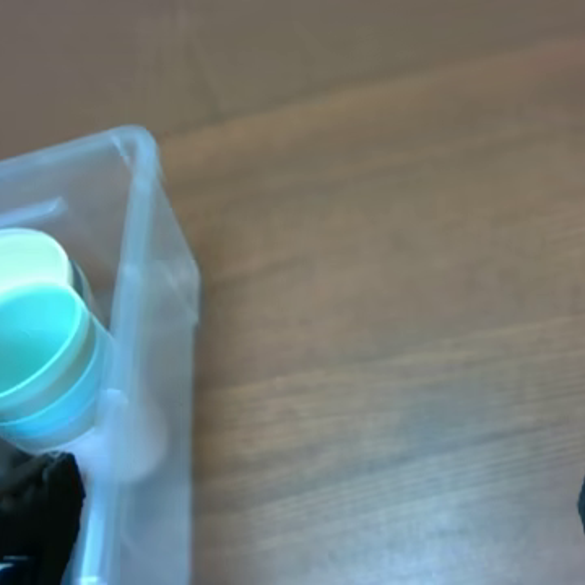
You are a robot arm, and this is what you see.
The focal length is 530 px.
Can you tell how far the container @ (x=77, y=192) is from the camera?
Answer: Looks like 0.430 meters.
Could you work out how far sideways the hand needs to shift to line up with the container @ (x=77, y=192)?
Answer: That's 0.204 meters to the left.
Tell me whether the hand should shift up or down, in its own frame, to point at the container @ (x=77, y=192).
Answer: Move the gripper down.
